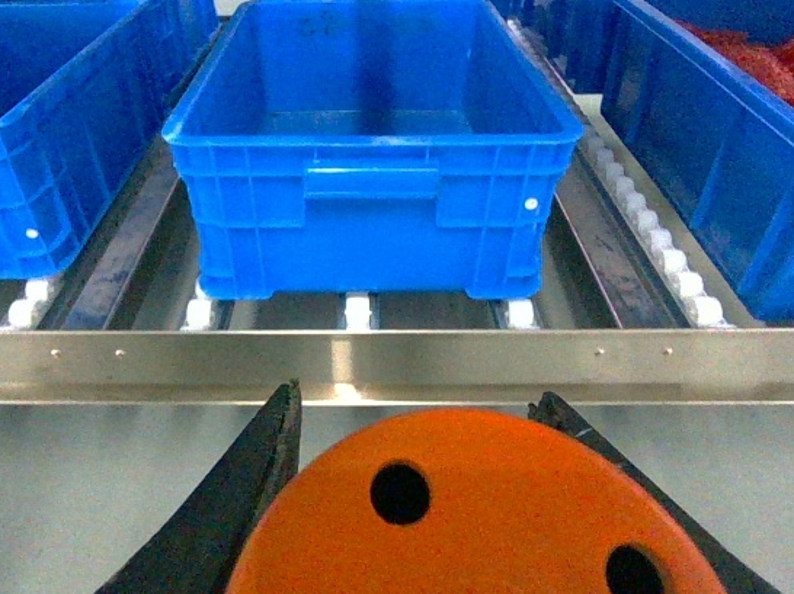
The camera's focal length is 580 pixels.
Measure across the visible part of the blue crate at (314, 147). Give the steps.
True size ≈ 30.4 cm
Opposite edges: (173, 148), (573, 146)
Size in the image = √((573 - 173)² + (148 - 146)²) = 400 px
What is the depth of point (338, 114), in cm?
84.8
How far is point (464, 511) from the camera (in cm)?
6.3
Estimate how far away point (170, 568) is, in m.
0.068
